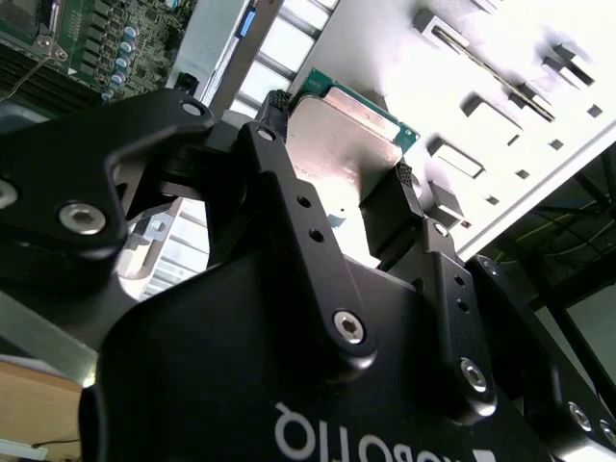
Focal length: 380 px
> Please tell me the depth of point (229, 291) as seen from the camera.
Close to 7.2 cm.
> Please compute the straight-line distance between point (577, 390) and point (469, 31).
Around 28.9 cm, point to point.
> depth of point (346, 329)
Depth: 7.1 cm.
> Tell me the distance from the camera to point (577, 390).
Somewhere near 9.7 cm.
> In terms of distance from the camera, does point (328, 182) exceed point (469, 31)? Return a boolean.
False
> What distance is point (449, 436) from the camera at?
It's roughly 7.2 cm from the lens.
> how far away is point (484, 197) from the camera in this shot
It's 41.6 cm away.
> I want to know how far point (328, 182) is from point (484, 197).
About 32.4 cm apart.
